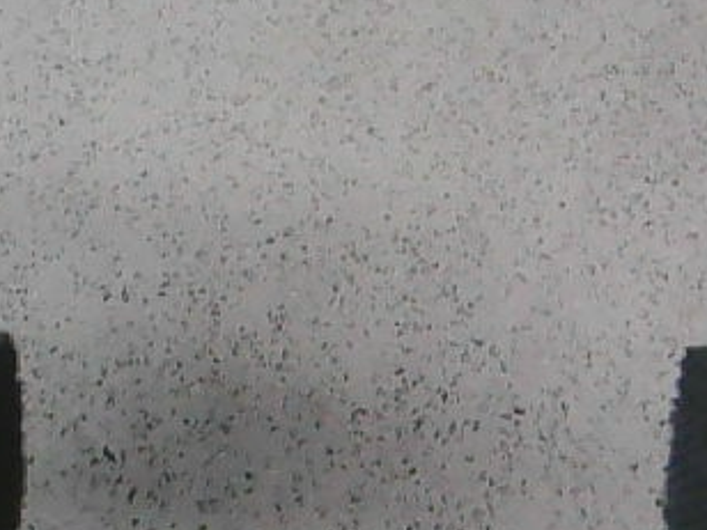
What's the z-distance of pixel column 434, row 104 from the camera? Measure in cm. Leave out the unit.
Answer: 39.3
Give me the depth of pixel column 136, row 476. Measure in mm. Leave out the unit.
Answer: 326
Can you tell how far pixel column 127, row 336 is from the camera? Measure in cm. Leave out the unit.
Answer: 34.6
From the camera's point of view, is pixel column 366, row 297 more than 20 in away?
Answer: No.
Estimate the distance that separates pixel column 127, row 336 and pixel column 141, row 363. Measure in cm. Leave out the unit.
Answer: 1.0
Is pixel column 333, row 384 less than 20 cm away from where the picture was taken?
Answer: No.
